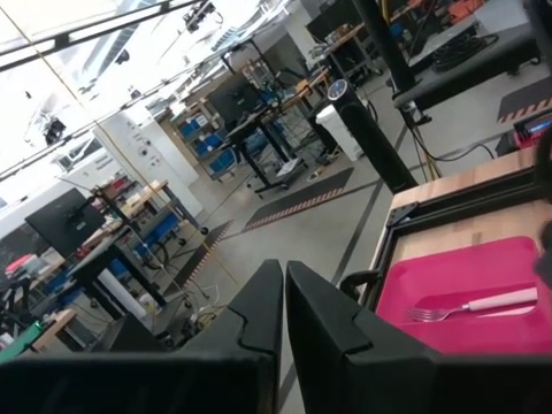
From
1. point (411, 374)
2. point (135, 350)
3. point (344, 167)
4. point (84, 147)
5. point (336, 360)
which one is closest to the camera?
point (411, 374)

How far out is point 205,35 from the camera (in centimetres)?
524.9

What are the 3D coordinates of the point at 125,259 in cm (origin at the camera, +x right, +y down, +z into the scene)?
(-140.5, 48.9, 337.8)

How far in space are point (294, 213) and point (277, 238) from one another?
1.383ft

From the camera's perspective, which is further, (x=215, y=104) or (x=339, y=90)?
(x=215, y=104)

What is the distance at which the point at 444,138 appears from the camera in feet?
10.185

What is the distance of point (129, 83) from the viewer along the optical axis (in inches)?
201.59

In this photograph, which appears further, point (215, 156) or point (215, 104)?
point (215, 156)

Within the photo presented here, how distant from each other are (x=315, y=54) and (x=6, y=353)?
15.712ft

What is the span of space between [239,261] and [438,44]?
2875 millimetres

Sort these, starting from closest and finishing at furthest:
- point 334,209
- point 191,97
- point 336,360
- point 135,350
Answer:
1. point 336,360
2. point 135,350
3. point 334,209
4. point 191,97

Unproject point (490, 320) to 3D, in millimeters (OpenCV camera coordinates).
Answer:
(224, 119, 403)

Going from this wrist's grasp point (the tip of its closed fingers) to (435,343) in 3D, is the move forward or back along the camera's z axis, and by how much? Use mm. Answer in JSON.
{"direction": "forward", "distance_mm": 347}

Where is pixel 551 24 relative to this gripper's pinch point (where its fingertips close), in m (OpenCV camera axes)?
(0.150, -0.121, 0.107)

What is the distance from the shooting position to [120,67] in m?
5.021

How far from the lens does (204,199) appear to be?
5583 millimetres

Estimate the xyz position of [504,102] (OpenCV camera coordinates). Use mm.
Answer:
(1683, -770, 2869)

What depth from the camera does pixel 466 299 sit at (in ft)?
1.707

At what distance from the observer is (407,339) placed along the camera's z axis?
0.064 metres

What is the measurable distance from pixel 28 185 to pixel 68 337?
274.4 centimetres

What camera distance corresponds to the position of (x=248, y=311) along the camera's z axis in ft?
0.235

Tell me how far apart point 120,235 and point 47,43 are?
160.4cm

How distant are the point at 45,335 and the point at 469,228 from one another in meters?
2.506

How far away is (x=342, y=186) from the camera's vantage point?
3.684m

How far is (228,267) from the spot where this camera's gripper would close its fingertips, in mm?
3668

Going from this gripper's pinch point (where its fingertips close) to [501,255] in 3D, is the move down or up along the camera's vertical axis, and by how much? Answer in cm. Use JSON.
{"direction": "down", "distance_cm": 4.2}

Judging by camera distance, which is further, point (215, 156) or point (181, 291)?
point (215, 156)
